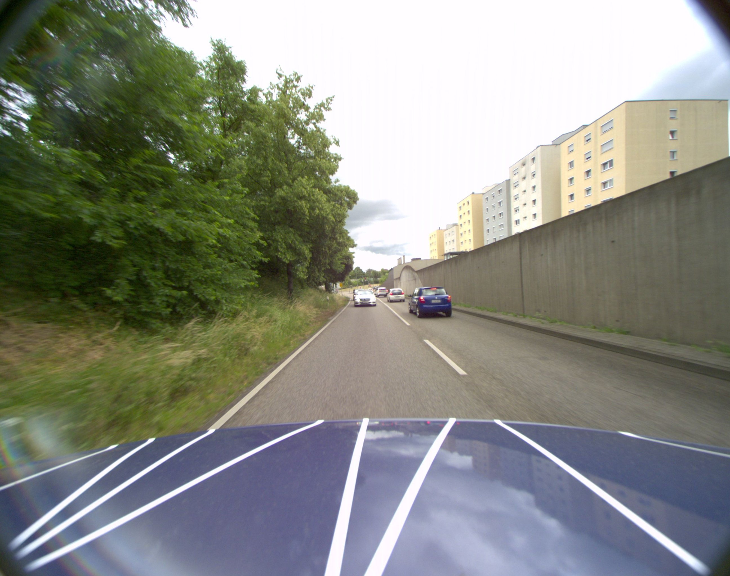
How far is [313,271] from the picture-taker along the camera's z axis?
15793 millimetres

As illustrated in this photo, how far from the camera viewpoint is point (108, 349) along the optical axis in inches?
191

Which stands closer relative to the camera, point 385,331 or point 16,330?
point 16,330

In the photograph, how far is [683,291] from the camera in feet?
16.1

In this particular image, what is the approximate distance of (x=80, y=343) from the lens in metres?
4.61

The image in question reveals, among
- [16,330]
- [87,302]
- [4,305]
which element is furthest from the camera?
[87,302]

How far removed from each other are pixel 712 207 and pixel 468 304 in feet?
38.0

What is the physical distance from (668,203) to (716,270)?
1.51m

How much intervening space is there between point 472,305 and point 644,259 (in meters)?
9.57

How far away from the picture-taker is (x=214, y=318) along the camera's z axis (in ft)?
27.1

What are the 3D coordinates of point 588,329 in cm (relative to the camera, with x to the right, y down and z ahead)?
(619, 108, 715)

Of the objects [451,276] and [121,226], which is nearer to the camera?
[121,226]

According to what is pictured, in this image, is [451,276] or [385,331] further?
[451,276]

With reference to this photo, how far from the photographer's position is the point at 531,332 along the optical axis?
7.98 metres

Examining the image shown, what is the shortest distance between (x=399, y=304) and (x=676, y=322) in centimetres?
1921

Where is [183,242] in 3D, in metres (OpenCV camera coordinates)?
(-4.84, -1.28, 6.78)

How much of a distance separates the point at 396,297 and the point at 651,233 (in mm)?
21004

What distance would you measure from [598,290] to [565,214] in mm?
47993

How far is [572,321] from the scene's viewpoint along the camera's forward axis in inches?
301

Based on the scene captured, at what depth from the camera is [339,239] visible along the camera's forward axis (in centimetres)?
1347

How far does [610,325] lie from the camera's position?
6479 millimetres

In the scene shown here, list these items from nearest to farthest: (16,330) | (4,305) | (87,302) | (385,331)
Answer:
(16,330) < (4,305) < (87,302) < (385,331)

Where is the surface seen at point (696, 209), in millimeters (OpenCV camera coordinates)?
(5984, -1475, 4652)
